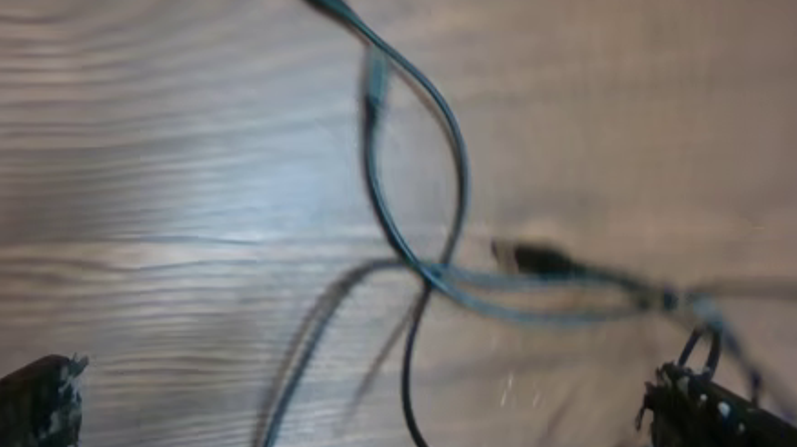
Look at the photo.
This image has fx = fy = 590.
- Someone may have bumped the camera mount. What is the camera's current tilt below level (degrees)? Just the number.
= 68
